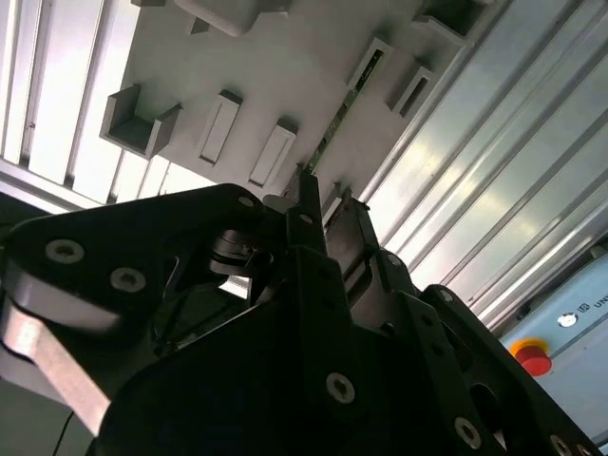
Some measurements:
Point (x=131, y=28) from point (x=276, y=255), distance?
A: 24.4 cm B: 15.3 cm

A: 24.4 cm

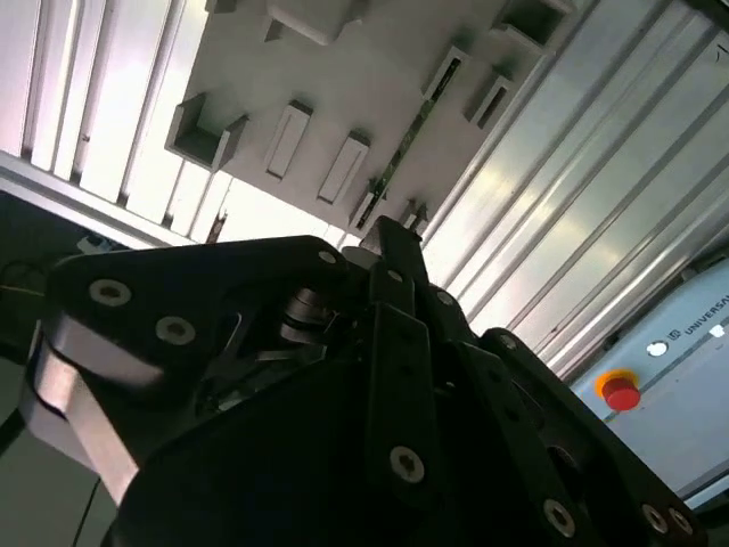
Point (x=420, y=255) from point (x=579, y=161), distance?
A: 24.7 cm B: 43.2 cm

A: 24.7 cm

